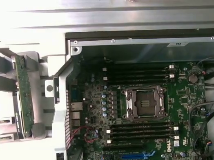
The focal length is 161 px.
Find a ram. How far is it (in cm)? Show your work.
Pixel: (25, 96)
Edge pixels: (20, 56), (30, 136)
Apparent size = sqrt((30 - 20)^2 + (136 - 56)^2) = 81 px
True size ≈ 16.3 cm
Depth = focal length * true size / apparent size = 161 * 16.3 / 81 = 32.4 cm
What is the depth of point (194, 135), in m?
0.357
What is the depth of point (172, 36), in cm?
21.8
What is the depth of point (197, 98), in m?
0.368
